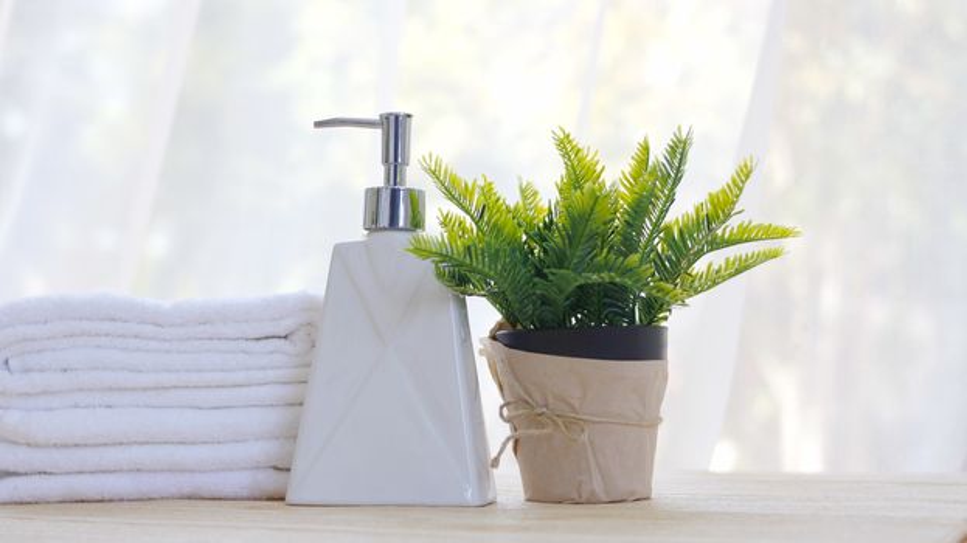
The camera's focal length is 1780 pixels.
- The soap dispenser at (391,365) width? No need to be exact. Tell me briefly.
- Somewhere near 80 mm.
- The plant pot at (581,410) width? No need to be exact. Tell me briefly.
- Somewhere near 88 mm.
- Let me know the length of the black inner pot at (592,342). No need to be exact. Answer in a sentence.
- I make the black inner pot at (592,342) about 82 mm.
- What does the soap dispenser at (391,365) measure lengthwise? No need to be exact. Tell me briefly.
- Roughly 189 mm.
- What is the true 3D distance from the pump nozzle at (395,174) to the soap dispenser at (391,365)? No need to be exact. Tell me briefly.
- Approximately 101 mm.
